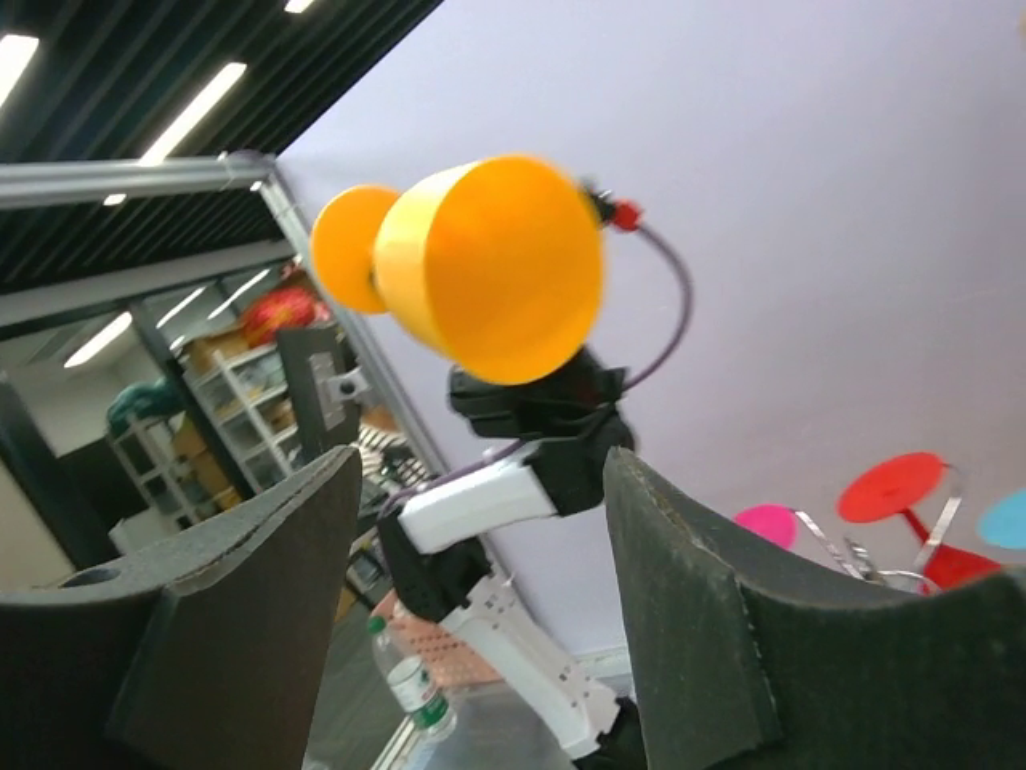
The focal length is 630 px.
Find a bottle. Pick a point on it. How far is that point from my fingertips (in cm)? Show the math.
Where the fingertips would meet: pixel (481, 463), depth ≈ 14.9 cm
Bottle: pixel (401, 664), depth ≈ 98.8 cm
Ahead = object depth − fingertip depth = 98.8 − 14.9 = 83.9 cm
Right of the fingertips ≈ -16.4 cm
Down from the fingertips ≈ 43.2 cm
Distance = √(ahead² + right² + down²) = √(83.9² + (-16.4)² + 43.2²) = 95.8 cm
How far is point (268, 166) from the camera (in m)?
0.923
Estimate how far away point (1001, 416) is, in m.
0.675
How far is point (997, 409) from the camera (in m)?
0.673
